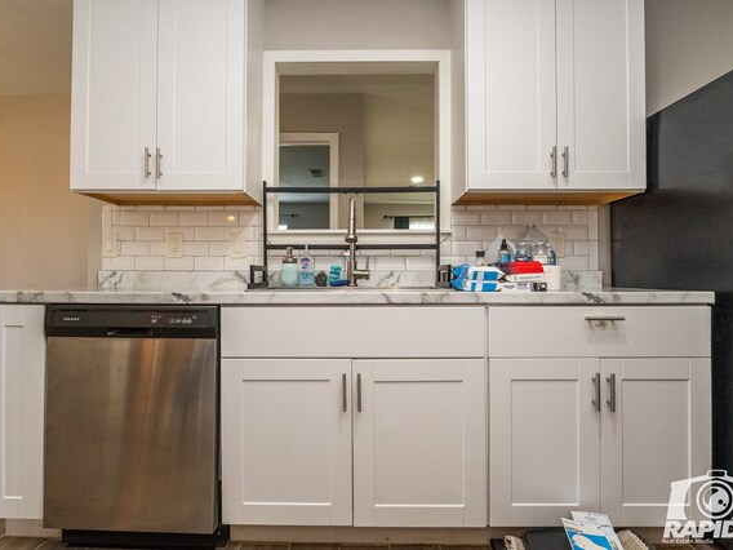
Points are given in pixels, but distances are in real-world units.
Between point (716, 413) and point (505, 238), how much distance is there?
42.2 inches

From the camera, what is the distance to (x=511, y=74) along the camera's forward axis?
6.19 ft

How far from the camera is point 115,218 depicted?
2.22 meters

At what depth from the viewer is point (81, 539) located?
155 centimetres

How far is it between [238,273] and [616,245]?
6.11 ft

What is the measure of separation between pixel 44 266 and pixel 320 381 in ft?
11.1

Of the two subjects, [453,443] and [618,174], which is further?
[618,174]

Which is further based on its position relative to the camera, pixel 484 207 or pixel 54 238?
pixel 54 238

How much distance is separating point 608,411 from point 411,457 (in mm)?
700

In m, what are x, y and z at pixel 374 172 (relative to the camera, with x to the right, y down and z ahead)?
(0.04, -0.54, 2.30)

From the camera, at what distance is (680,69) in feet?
6.59

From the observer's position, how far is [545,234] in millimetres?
2211

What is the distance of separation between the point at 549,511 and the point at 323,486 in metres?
0.79

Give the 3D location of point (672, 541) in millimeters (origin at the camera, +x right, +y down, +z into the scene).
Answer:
(1094, 952, 1582)

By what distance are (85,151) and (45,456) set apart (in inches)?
48.1

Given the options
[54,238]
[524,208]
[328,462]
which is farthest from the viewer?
[54,238]

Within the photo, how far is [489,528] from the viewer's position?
5.28 feet

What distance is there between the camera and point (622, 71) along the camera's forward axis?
189 centimetres

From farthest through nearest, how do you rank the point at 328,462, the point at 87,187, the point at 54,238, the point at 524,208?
the point at 54,238 → the point at 524,208 → the point at 87,187 → the point at 328,462

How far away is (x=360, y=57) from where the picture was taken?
2.23 meters

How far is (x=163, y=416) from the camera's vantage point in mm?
1495

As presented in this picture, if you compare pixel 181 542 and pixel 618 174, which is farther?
pixel 618 174

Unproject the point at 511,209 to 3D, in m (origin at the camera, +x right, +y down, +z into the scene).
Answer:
(0.73, -0.33, 2.21)
